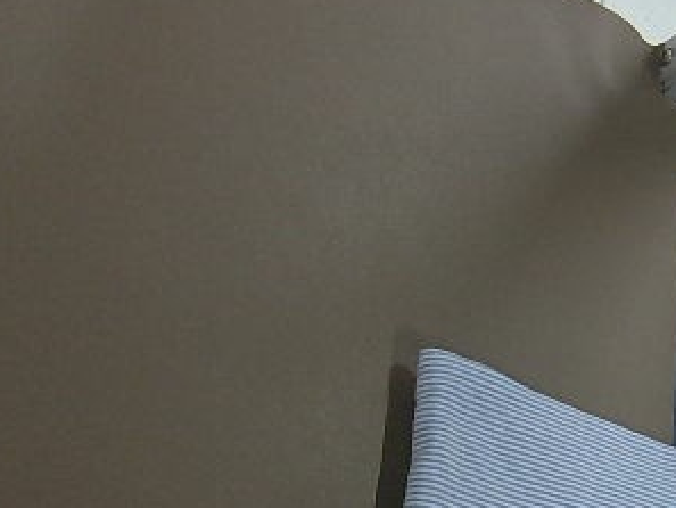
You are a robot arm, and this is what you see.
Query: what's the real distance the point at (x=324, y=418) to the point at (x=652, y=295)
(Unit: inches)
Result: 7.7 inches
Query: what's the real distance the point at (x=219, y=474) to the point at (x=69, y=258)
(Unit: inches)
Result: 3.4 inches
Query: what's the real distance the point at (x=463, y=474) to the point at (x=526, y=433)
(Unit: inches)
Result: 1.5 inches
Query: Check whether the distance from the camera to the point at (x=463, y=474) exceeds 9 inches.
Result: yes
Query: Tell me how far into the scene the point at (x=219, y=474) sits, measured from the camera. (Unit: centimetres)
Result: 36.0 centimetres
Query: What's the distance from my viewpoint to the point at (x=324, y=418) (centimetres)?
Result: 38.8 centimetres
